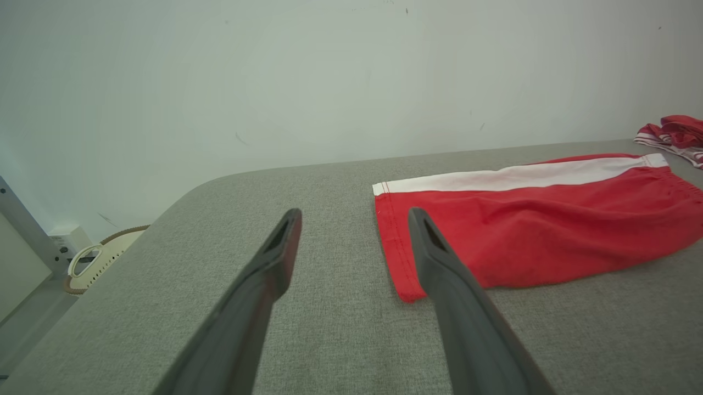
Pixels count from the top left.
The distance between the lens and pixel 155,116 is 0.58 m.
The z-distance from the camera to pixel 158,29 is 0.51 m.
Pixel 314,150 and pixel 340,331 sit about 0.47 m from each other.
The range from the camera to pixel 314,150 is 0.62 m.
Seen from the camera, pixel 101,178 lies at a depth of 0.64 m.
Straight-line distance, pixel 155,116 to pixel 95,327: 0.50 m.
The distance between the lens and pixel 323,123 is 0.59 m.
